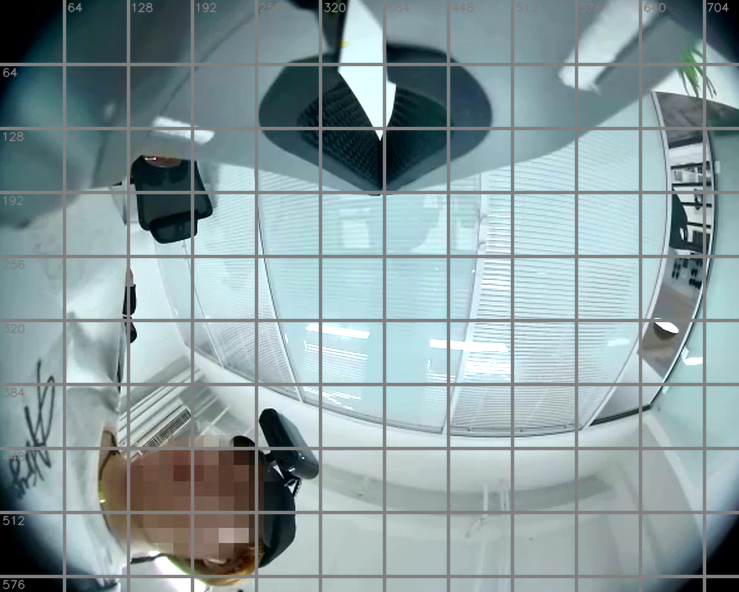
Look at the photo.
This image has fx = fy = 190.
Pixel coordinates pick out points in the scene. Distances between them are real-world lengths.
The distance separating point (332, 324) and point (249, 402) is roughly 1.754 meters.
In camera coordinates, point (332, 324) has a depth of 1.010 meters.
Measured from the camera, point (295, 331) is 1.116 meters away.
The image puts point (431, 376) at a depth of 0.945 meters.
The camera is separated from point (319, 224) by 0.827 meters.
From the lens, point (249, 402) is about 1.796 meters away.
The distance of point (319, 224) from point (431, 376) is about 0.956 meters.
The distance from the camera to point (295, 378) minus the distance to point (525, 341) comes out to 0.579 meters.
